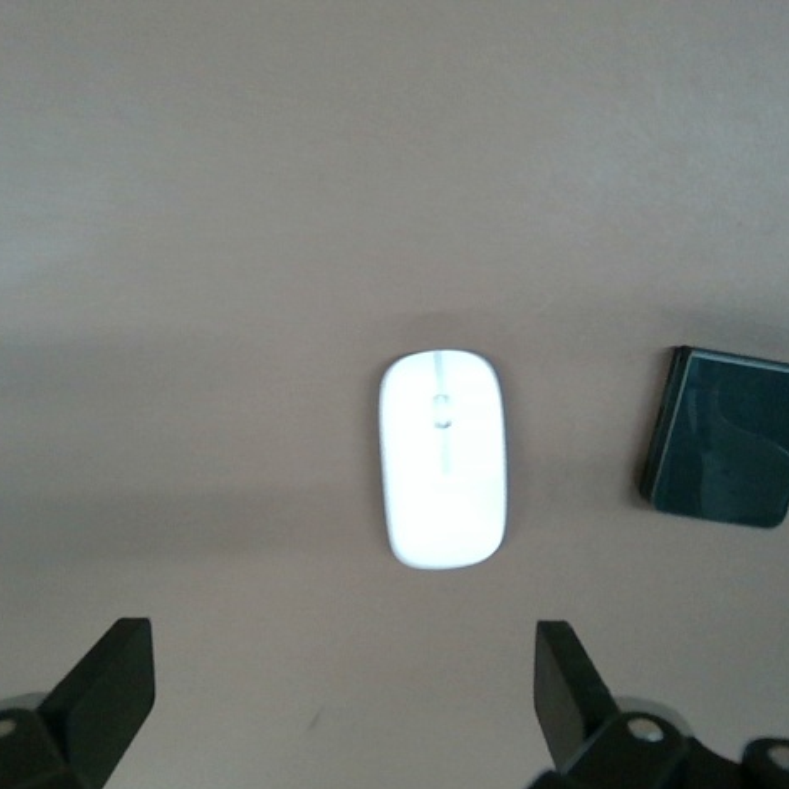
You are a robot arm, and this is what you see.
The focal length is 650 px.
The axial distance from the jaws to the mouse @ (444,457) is 14.8 centimetres.
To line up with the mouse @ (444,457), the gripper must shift right.
